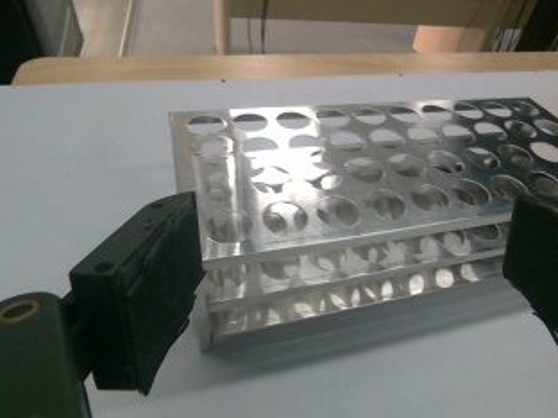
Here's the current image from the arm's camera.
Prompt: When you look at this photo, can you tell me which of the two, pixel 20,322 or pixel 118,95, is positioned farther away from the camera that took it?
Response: Pixel 118,95

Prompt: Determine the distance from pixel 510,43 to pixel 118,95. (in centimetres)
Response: About 175 cm

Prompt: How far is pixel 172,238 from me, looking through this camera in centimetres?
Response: About 8 cm

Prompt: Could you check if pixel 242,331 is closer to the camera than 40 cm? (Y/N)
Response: Y

